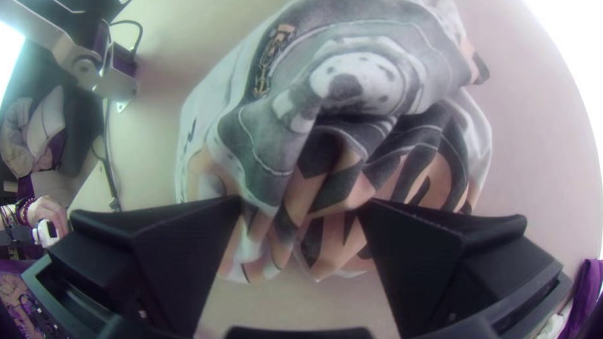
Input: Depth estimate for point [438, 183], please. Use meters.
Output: 0.117 meters
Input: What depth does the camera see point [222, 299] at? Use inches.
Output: 8.5 inches
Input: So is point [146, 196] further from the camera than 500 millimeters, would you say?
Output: no
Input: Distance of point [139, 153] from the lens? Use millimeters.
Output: 245 millimeters
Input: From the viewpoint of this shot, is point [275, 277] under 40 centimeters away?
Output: yes
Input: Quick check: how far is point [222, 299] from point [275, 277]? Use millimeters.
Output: 77 millimeters
